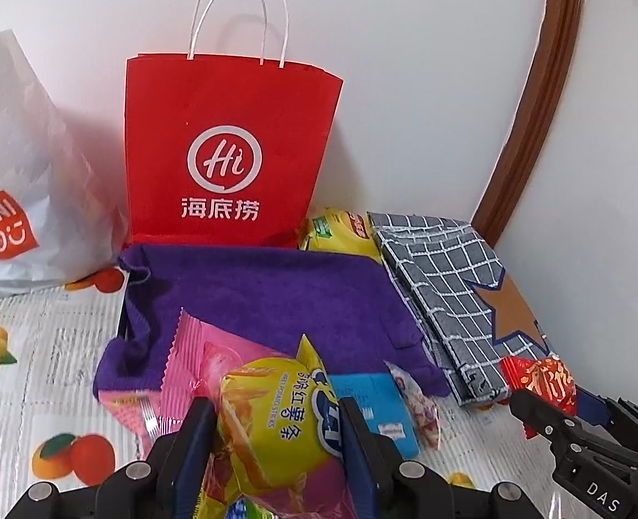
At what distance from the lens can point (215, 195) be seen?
0.387m

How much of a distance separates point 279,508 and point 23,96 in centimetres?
37.8

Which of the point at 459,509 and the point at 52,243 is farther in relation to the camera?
the point at 52,243

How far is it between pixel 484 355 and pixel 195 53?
0.549m

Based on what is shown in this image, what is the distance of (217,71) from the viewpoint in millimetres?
298

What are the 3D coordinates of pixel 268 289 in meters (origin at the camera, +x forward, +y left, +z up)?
(0.431, 0.065, -0.038)

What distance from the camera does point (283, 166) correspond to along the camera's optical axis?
38.9 centimetres

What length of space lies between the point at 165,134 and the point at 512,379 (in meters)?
0.380

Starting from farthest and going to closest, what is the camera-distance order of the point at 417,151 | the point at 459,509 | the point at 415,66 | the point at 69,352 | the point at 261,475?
the point at 417,151, the point at 415,66, the point at 69,352, the point at 261,475, the point at 459,509

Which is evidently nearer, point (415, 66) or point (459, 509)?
point (459, 509)

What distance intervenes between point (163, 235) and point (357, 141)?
0.334 meters

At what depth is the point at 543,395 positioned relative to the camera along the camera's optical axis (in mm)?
165

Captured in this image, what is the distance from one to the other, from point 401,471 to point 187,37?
481 millimetres

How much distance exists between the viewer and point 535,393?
16.4cm

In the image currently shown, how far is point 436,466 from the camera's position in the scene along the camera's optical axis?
0.951ft

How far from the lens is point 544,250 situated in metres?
0.596

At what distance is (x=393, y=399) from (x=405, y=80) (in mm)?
471

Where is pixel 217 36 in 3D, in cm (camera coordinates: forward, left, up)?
(36.5, 11.7, 30.1)

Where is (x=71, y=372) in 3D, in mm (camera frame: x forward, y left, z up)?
(258, 244, -104)

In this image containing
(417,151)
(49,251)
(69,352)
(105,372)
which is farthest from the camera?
(417,151)

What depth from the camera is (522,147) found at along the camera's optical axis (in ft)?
1.951

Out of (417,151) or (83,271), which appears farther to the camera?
(417,151)

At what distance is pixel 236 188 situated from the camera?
0.389 m
